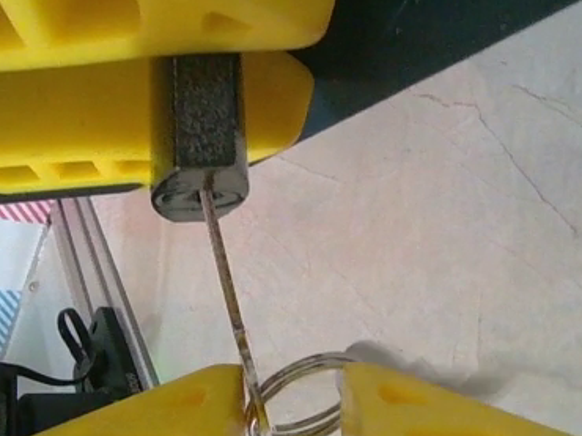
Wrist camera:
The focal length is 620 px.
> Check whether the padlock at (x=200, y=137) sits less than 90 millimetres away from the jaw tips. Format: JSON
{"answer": true}
